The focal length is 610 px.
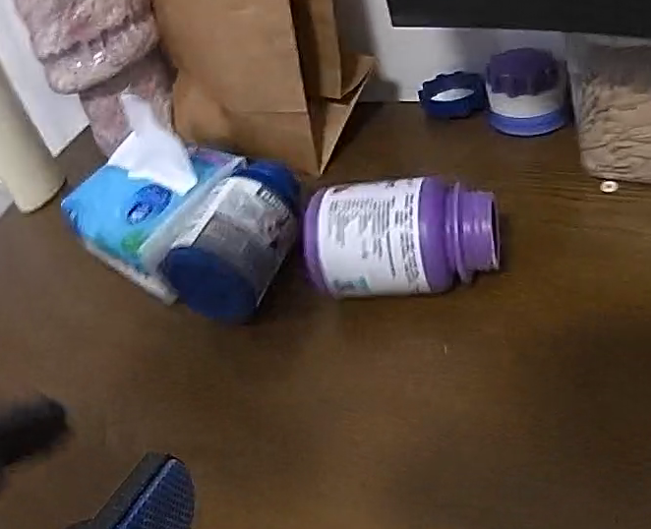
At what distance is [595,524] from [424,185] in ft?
0.619

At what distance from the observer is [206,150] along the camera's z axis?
42.2 centimetres

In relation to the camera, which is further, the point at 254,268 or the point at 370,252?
the point at 254,268

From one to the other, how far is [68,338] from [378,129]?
29.5 centimetres

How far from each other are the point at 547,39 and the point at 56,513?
18.22 inches

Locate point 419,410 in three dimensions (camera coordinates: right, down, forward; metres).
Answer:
(0.045, 0.073, 0.291)

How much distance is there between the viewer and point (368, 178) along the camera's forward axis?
0.442 metres

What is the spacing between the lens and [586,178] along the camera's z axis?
0.371 meters

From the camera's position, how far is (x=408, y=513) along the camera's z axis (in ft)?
0.835

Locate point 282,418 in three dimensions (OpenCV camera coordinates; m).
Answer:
(-0.024, 0.081, 0.314)

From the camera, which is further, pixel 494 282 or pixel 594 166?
pixel 594 166

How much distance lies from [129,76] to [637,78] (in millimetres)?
443

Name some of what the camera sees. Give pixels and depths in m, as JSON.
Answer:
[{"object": "blue-capped bottle", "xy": [228, 246], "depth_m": 0.341}, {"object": "tissue pack", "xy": [140, 202], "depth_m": 0.404}, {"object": "purple bottle", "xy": [395, 237], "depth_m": 0.303}]

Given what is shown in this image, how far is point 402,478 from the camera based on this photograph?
268 mm

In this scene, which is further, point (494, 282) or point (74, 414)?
point (74, 414)

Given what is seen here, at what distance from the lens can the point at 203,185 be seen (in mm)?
396

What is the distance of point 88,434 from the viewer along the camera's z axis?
35.1 cm

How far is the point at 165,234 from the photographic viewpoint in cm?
38.0
